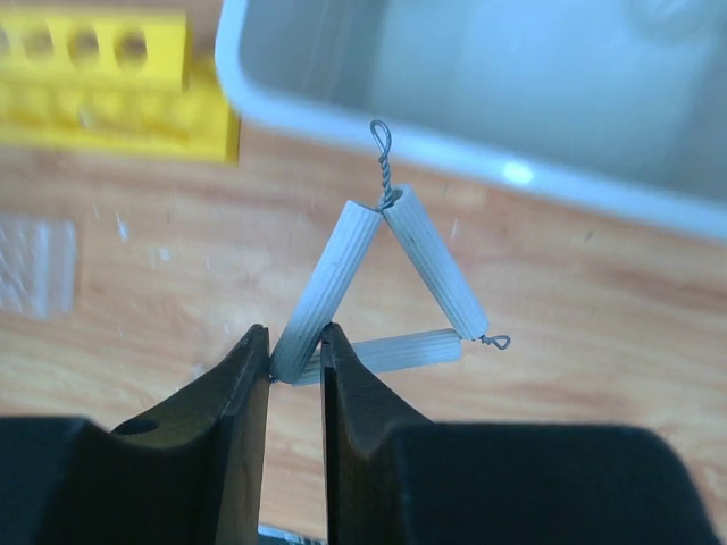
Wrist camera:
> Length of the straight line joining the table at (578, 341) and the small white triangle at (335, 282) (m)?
approx. 0.274 meters
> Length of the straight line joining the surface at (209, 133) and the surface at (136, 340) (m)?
approx. 0.183 meters
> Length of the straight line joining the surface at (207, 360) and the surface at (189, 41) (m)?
approx. 0.240 meters
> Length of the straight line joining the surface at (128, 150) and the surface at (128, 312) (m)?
approx. 0.133 meters
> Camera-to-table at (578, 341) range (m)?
approx. 0.365 meters
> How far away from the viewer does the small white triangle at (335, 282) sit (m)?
approx. 0.148 meters
